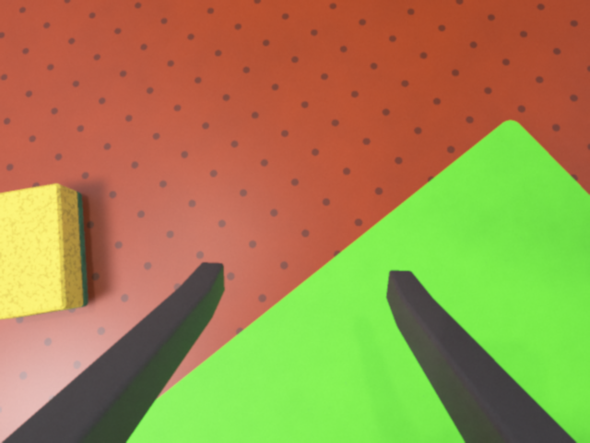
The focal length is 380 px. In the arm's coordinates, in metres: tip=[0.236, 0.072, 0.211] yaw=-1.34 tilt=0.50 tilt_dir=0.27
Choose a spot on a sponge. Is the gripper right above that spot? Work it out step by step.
Sponge: pixel (41, 251)
Going straight down, the gripper lands at: (311, 285)
Gap right in the picture ≈ -0.203 m
Gap up in the picture ≈ 0.017 m
Picture right, in the arm's axes = (cos(yaw), sin(yaw)) = (cos(-1.34), sin(-1.34)) = (0.229, -0.973)
Picture up, in the arm's axes = (-sin(yaw), cos(yaw)) = (0.973, 0.229)
Move = gap right × picture right + gap up × picture up = -0.203 × (0.229, -0.973) + 0.017 × (0.973, 0.229) = (-0.030, 0.201) m
Target = tip + move = (0.236, 0.072) + (-0.030, 0.201) = (0.206, 0.273) m
Distance to move = √((-0.030)² + 0.201²) = 0.203 m
Lined up (within 0.02 m)? 0.203 ≥ 0.02, so no
